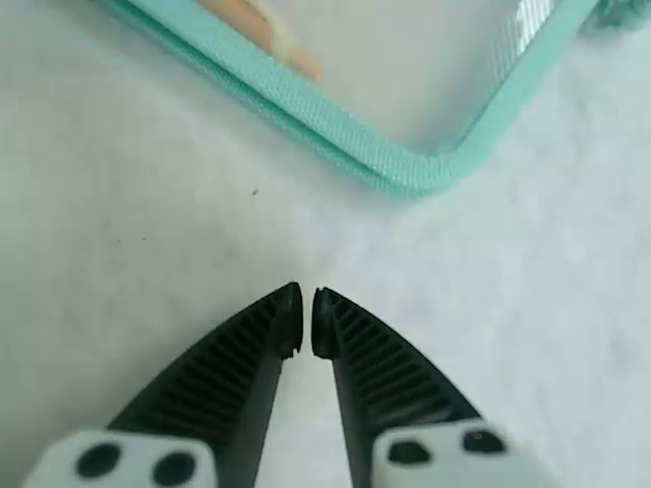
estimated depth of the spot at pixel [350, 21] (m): 0.17
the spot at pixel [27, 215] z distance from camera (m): 0.16
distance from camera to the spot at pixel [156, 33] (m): 0.16
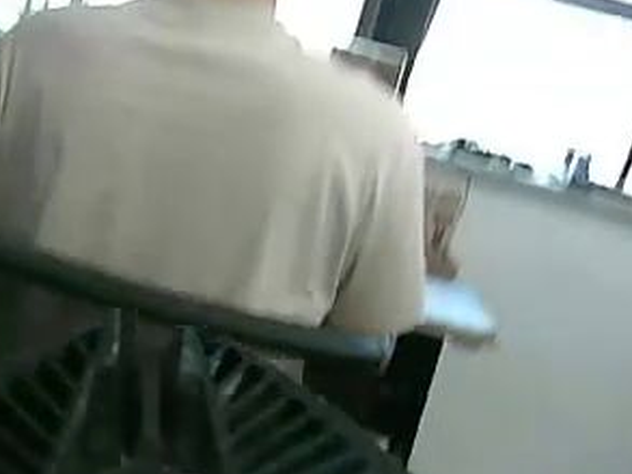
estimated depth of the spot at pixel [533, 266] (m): 2.48
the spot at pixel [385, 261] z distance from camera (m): 1.03
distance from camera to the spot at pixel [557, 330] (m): 2.50
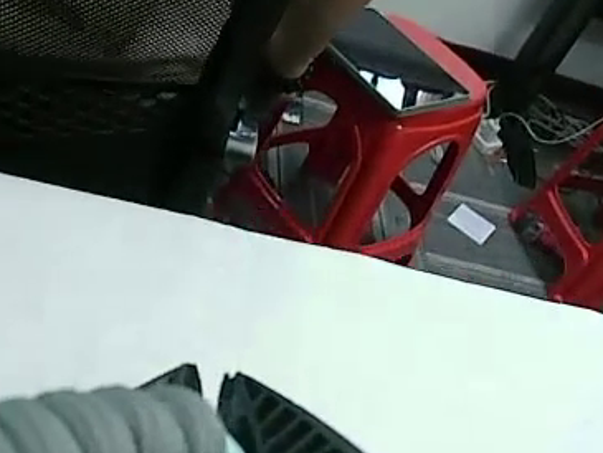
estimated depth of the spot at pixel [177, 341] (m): 0.34
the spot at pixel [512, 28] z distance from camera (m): 2.13
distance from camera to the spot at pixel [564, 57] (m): 2.05
